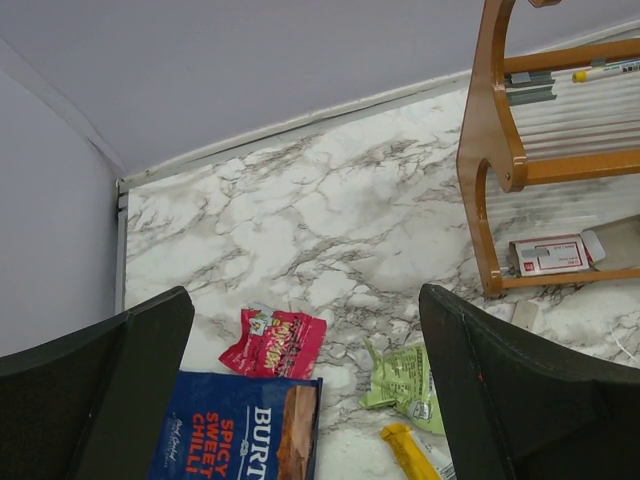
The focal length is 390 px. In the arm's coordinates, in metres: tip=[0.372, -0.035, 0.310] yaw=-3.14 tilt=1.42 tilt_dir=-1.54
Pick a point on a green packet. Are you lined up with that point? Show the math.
Green packet: pixel (403, 385)
Going straight down, the gripper lands at: (363, 404)
Error right in the picture ≈ 0.040 m
Error up in the picture ≈ 0.015 m
Picture right, in the arm's axes = (cos(yaw), sin(yaw)) = (cos(-3.14), sin(-3.14)) = (-1.000, -0.002)
Picture up, in the arm's axes = (-sin(yaw), cos(yaw)) = (0.002, -1.000)
Move = error right · picture right + error up · picture up = 0.040 · (-1.000, -0.002) + 0.015 · (0.002, -1.000) = (-0.040, -0.015) m
Target = tip + move = (0.372, -0.035) + (-0.040, -0.015) = (0.332, -0.050) m
Length of the move = √((-0.040)² + (-0.015)²) = 0.043 m
Lined up (within 0.02 m)? 0.043 ≥ 0.02, so no
